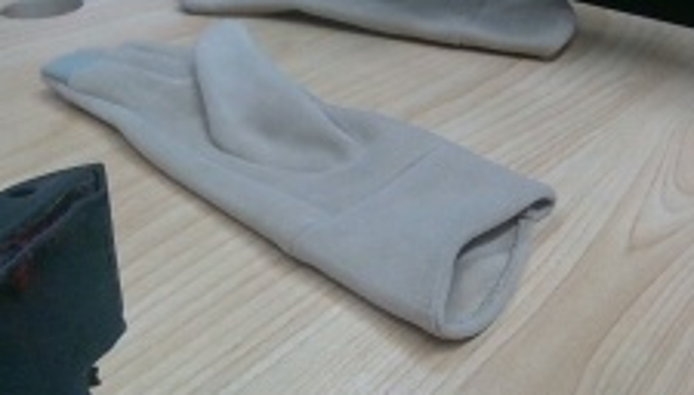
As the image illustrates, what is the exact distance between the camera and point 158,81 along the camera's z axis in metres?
0.284

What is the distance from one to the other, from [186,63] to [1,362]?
0.253 m

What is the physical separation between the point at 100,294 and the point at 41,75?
291 millimetres

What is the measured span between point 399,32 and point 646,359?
0.819 ft

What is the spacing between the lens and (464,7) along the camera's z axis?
39.2 cm

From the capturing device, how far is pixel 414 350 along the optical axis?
0.181 meters

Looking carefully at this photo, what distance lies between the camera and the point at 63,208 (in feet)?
0.260

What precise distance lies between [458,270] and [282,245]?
0.188 feet

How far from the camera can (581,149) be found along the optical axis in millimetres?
272

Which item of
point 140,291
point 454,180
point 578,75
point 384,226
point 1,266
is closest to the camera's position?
point 1,266

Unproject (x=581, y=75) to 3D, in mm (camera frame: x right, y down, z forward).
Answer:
(121, -63, 336)

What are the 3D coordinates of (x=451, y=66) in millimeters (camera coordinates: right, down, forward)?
(56, -69, 348)

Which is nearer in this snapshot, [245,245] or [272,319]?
[272,319]

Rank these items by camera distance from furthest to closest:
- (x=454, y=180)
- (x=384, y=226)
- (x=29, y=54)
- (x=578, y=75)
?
1. (x=29, y=54)
2. (x=578, y=75)
3. (x=454, y=180)
4. (x=384, y=226)

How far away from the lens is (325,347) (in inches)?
7.19

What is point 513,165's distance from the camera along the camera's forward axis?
0.263 metres

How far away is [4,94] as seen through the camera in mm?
322

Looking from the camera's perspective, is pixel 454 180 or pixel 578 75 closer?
pixel 454 180

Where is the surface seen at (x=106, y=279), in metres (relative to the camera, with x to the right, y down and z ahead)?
(-0.031, 0.010, 0.088)

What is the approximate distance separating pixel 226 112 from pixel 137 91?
0.049m

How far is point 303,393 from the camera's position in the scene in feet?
0.556

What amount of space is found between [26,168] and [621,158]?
0.234m

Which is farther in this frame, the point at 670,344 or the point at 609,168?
the point at 609,168
